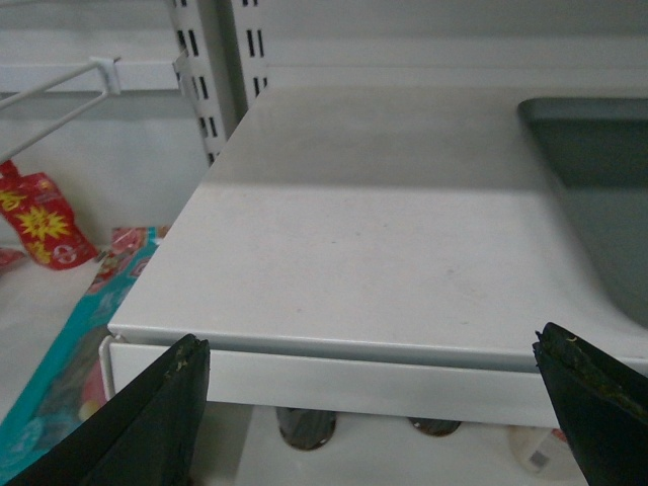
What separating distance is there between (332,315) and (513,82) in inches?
14.63

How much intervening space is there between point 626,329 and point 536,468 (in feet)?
0.968

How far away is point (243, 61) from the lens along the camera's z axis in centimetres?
45.5

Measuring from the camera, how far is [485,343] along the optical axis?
19.6 centimetres

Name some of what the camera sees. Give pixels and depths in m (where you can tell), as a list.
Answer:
- shelf lip [334, 380]: 0.198 m
- wire hook [83, 109]

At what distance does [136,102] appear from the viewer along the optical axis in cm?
48.4

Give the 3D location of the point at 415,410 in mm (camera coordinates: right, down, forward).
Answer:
(42, 79, 201)

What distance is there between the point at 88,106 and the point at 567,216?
0.467 metres

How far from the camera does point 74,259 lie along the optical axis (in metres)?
0.590

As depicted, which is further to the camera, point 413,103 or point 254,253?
point 413,103

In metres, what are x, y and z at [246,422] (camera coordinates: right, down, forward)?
(-0.101, 0.205, 0.482)

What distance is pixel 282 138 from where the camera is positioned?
0.373 m

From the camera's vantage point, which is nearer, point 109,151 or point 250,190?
point 250,190

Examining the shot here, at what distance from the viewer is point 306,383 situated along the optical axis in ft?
0.657

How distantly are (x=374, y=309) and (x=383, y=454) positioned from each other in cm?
30.4

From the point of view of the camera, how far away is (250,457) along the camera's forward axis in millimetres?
449

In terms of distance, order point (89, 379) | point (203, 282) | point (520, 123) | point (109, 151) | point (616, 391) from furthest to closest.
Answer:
point (109, 151), point (89, 379), point (520, 123), point (203, 282), point (616, 391)

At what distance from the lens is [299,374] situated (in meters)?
0.199
